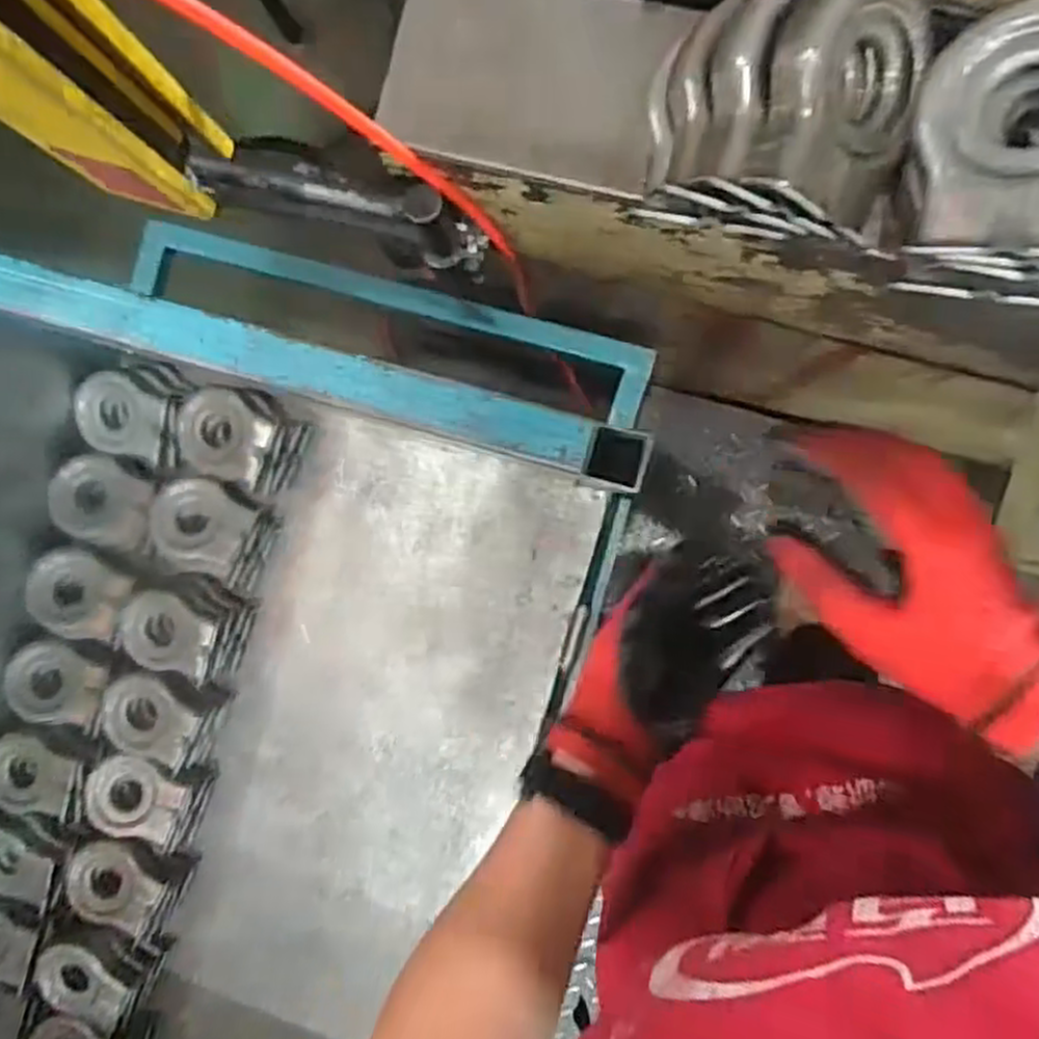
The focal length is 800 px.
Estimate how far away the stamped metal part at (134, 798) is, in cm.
93.1
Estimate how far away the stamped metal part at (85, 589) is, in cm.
94.3
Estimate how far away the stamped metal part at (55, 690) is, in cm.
94.1
